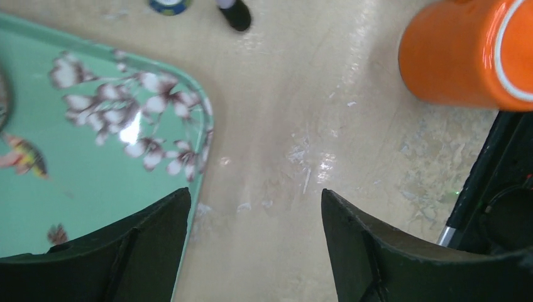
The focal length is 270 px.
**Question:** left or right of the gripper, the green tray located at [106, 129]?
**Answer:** Left.

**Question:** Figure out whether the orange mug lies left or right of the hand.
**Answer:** Right.

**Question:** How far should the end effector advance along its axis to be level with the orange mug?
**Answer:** 7 cm.

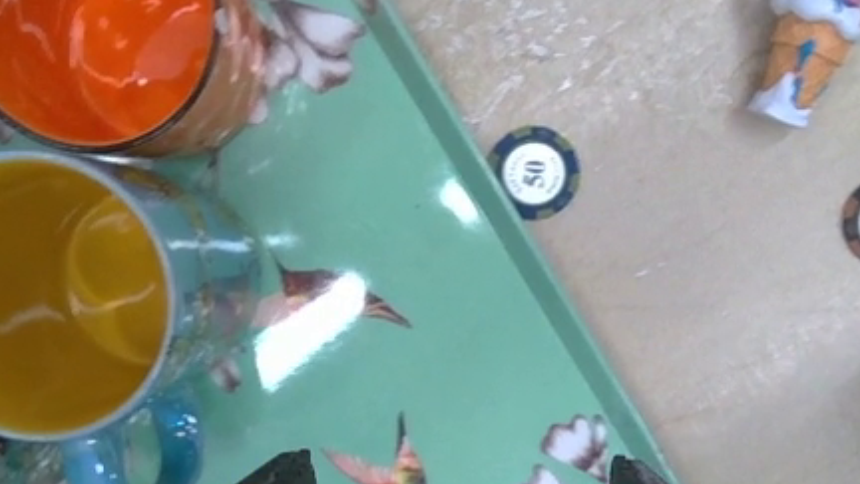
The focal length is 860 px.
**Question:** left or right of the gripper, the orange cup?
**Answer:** Left.

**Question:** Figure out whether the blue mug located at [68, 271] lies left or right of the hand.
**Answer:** Left.

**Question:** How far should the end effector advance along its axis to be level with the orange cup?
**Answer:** 24 cm.

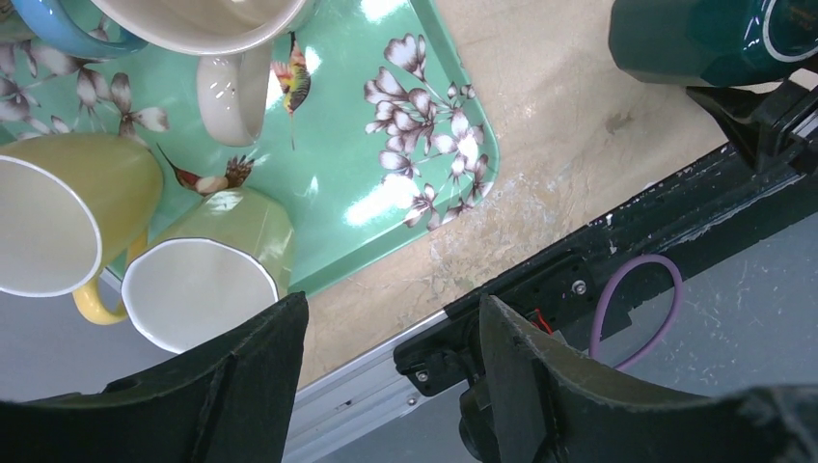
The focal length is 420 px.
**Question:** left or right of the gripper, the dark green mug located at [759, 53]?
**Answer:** Right.

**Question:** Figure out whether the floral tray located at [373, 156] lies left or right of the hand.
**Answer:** Left.

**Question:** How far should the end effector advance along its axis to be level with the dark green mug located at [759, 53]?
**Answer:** 13 cm.

